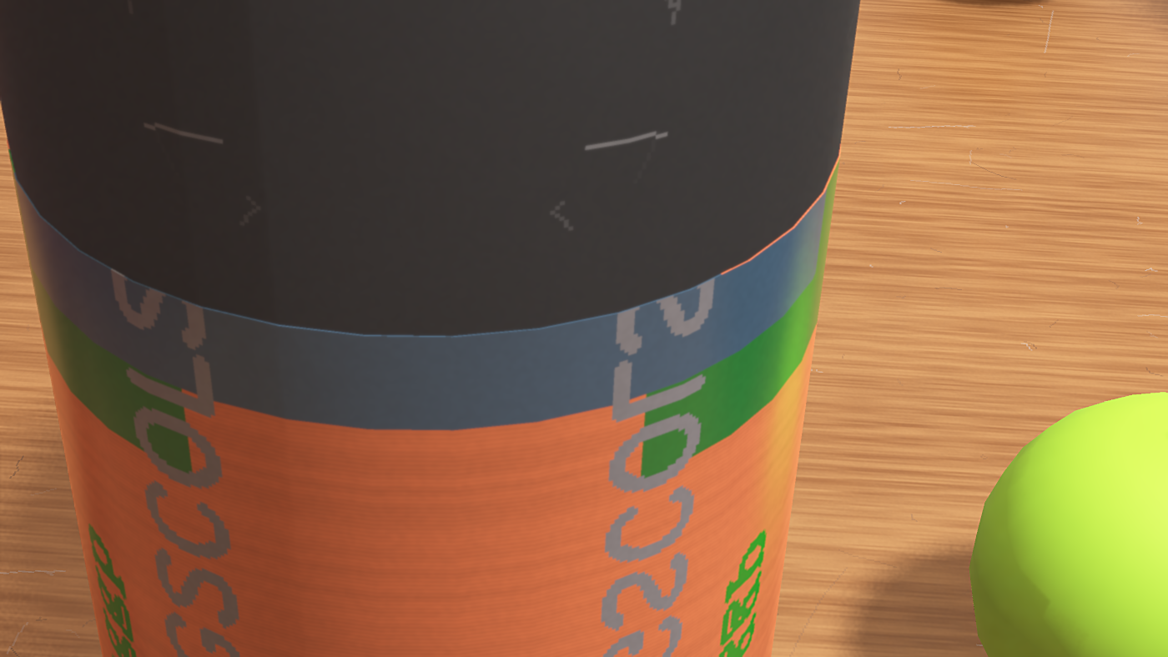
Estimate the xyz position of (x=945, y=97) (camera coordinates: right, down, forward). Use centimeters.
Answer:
(10.1, -6.5, 48.3)

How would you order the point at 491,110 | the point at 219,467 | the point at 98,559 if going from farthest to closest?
the point at 98,559, the point at 219,467, the point at 491,110

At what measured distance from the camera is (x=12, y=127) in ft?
0.465

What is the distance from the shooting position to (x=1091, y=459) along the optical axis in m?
0.271

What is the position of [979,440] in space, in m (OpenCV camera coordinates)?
(0.082, 0.023, 0.361)

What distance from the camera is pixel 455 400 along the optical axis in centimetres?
13.4

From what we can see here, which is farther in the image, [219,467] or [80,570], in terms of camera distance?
[80,570]

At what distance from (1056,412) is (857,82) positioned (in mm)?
150

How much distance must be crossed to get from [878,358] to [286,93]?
0.278m

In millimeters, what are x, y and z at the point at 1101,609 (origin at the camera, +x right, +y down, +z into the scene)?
(78, 42, 259)

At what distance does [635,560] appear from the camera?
0.152 metres

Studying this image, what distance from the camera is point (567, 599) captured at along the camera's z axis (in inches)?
5.92

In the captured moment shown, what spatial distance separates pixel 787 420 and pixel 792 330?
0.038 ft

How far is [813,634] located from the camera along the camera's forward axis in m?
0.314

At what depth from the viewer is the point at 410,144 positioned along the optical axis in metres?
0.121

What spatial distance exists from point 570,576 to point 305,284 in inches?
1.47

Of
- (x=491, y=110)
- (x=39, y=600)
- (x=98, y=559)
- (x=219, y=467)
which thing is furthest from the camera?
(x=39, y=600)

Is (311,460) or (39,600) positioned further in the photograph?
(39,600)

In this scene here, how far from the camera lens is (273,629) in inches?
5.97

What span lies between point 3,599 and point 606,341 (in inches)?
8.44

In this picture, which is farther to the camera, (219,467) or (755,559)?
(755,559)

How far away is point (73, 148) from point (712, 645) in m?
0.076

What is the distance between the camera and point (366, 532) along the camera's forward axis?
0.142m
